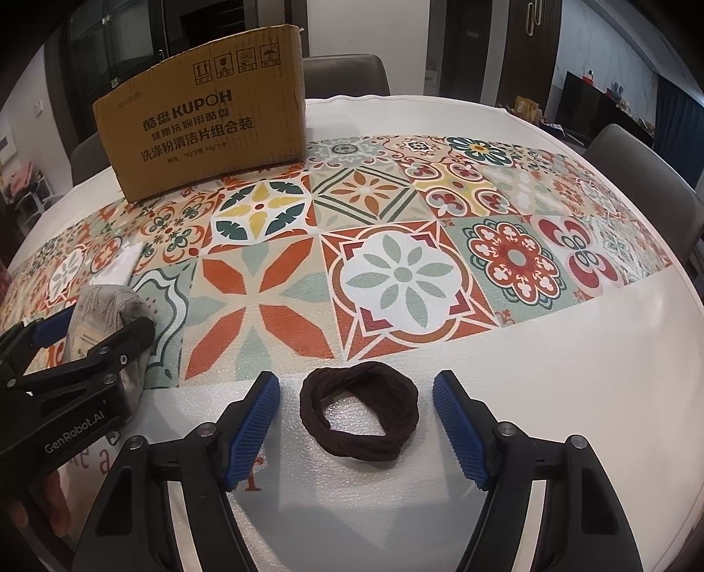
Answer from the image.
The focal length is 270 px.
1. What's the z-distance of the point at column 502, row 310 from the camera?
Approx. 5.8 in
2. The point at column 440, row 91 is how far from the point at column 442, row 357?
Approx. 152.8 in
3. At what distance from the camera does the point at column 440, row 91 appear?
Approx. 103.0 in
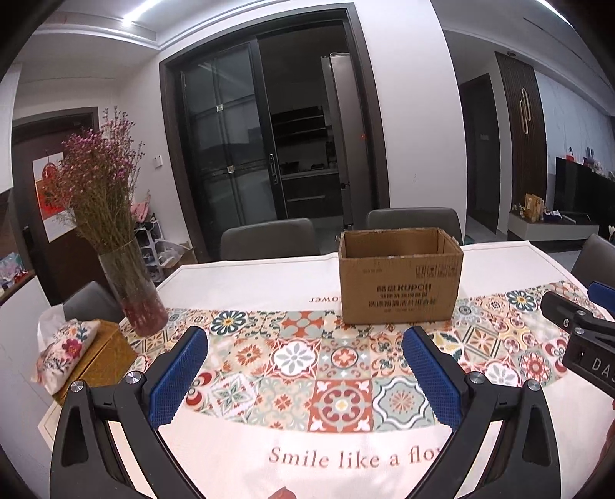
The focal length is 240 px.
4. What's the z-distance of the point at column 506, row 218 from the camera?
Approx. 79.9 in
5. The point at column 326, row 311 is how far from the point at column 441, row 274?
Approx. 10.3 in
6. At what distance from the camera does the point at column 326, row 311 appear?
Approx. 20.7 in
